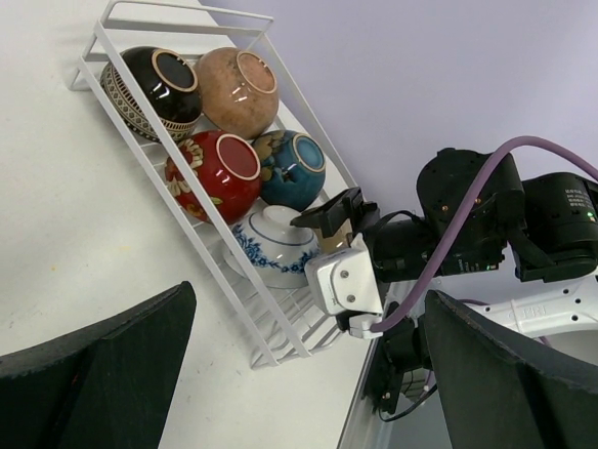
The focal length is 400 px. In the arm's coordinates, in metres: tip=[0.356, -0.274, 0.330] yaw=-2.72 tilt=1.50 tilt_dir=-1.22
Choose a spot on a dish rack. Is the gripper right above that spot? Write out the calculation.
Dish rack: pixel (288, 328)
Spot straight below the gripper: (72, 416)
Offset right in the picture: about 0.152 m
Offset up in the picture: about 0.096 m
Picture right, in the arm's axes = (cos(yaw), sin(yaw)) = (cos(-2.72), sin(-2.72)) = (-0.912, -0.409)
Picture up, in the arm's axes = (-sin(yaw), cos(yaw)) = (0.409, -0.912)
Move = offset right * picture right + offset up * picture up = 0.152 * (-0.912, -0.409) + 0.096 * (0.409, -0.912) = (-0.099, -0.150) m
New position = tip + move = (0.356, -0.274) + (-0.099, -0.150) = (0.257, -0.424) m
Length of the move = sqrt((-0.099)^2 + (-0.150)^2) = 0.180 m
Lined up (within 0.02 m)? 0.180 >= 0.02, so no
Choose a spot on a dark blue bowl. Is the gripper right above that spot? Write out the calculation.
Dark blue bowl: pixel (292, 161)
Spot straight below the gripper: (72, 416)
Offset right in the picture: about 0.130 m
Offset up in the picture: about 0.317 m
Picture right, in the arm's axes = (cos(yaw), sin(yaw)) = (cos(-2.72), sin(-2.72)) = (-0.912, -0.409)
Picture up, in the arm's axes = (-sin(yaw), cos(yaw)) = (0.409, -0.912)
Move = offset right * picture right + offset up * picture up = 0.130 * (-0.912, -0.409) + 0.317 * (0.409, -0.912) = (0.011, -0.342) m
New position = tip + move = (0.356, -0.274) + (0.011, -0.342) = (0.367, -0.616) m
Length of the move = sqrt(0.011^2 + (-0.342)^2) = 0.342 m
Lined up (within 0.02 m)? 0.342 >= 0.02, so no
